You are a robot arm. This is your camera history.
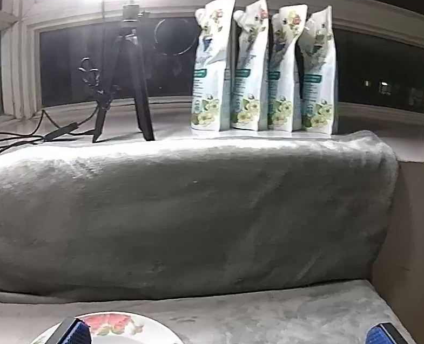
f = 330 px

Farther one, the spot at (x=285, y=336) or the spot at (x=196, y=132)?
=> spot at (x=196, y=132)
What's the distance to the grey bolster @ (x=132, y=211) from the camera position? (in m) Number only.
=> 0.372
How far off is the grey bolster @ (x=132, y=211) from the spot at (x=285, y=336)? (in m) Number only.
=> 0.226
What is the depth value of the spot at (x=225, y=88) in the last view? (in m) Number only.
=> 0.528
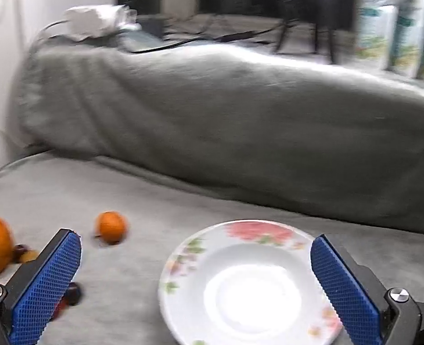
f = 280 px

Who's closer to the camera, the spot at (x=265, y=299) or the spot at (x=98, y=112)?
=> spot at (x=265, y=299)
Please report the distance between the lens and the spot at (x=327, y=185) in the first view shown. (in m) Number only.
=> 0.392
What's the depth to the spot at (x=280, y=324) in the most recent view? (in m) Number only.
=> 0.234
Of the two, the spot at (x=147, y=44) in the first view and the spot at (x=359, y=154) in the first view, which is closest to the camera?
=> spot at (x=359, y=154) in the first view
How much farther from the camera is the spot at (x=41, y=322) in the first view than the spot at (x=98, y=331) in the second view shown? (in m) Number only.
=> 0.128
